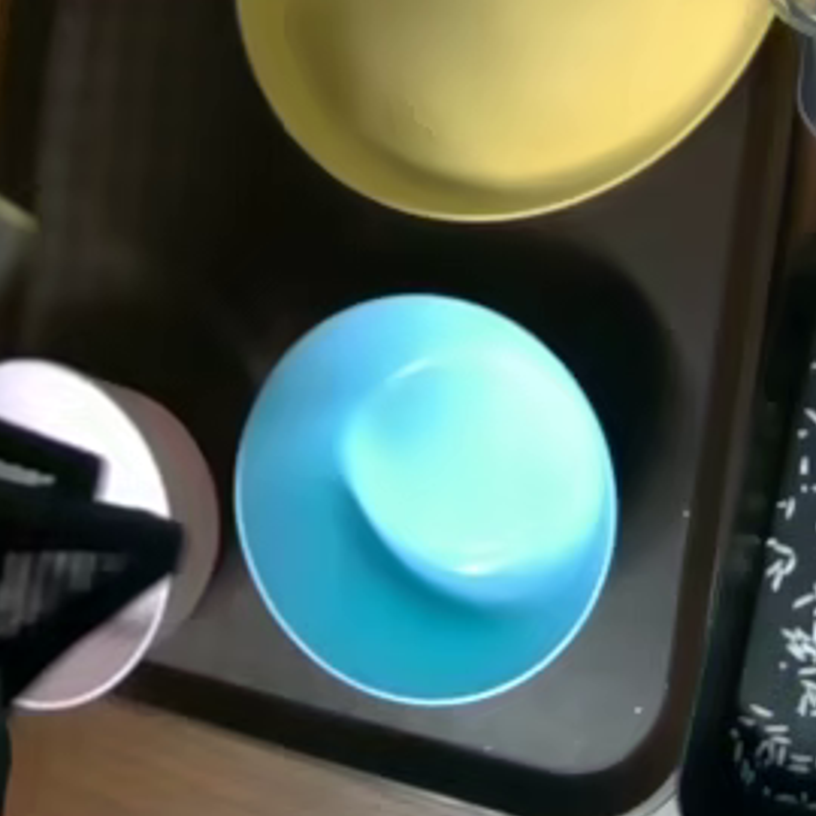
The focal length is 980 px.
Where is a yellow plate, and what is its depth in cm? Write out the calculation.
Position in the image: (500, 7)
Opposite edges: (243, 33), (763, 33)
Apparent span = 763 - 243 = 520 px
Actual span ≈ 17.2 cm
Depth = focal length × actual span / apparent span = 980 × 17.2 / 520 = 32.4 cm
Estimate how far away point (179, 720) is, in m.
0.368
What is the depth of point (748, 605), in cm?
29.7
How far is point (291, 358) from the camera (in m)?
0.304
